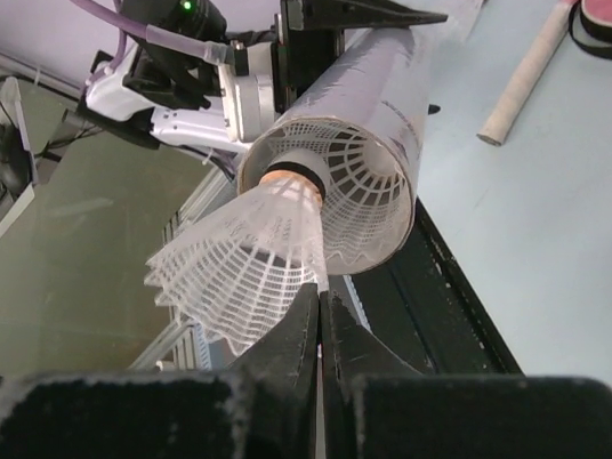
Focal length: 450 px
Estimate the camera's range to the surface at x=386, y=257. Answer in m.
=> Looks like 0.171 m.
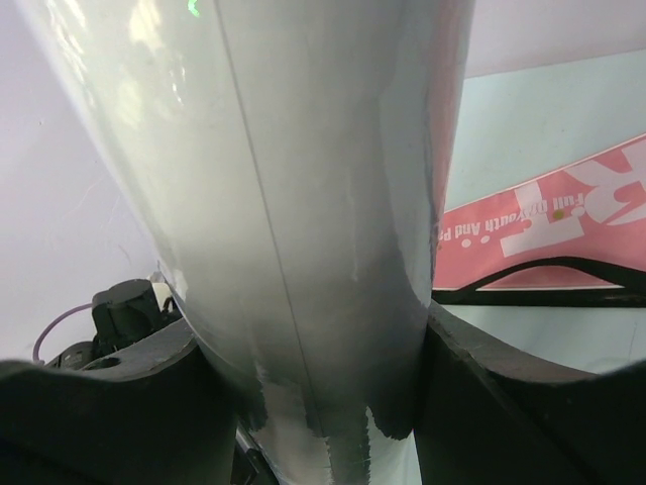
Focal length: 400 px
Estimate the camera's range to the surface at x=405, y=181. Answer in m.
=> Looks like 0.061 m.
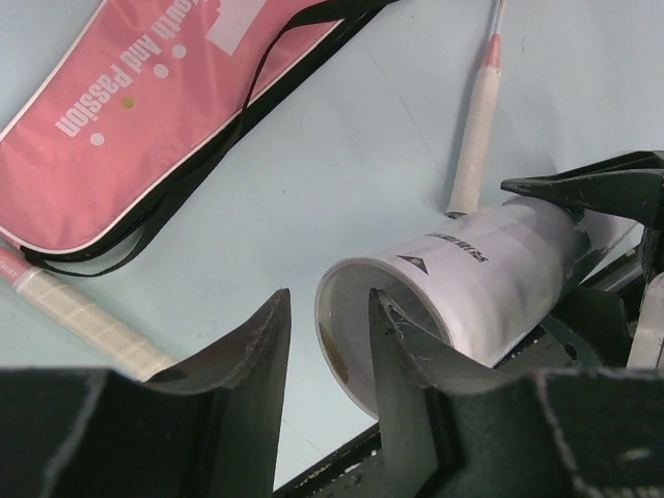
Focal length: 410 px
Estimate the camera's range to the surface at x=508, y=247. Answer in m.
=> Looks like 0.173 m.
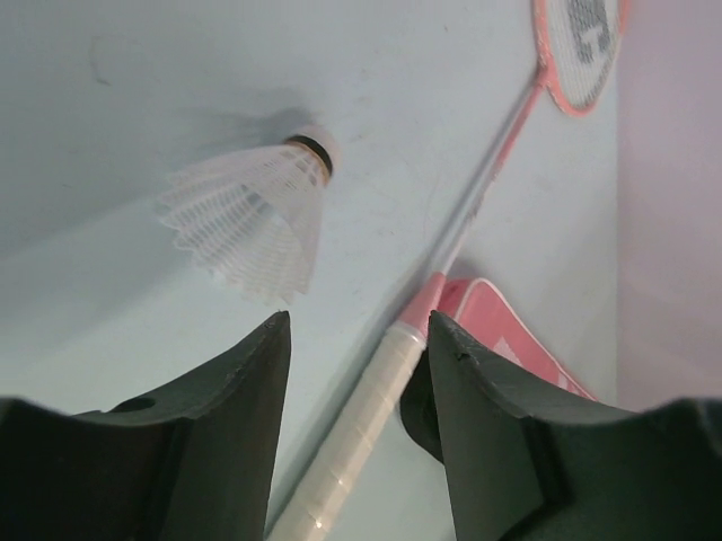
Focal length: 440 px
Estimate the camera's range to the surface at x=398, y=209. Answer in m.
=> Looks like 0.267 m.
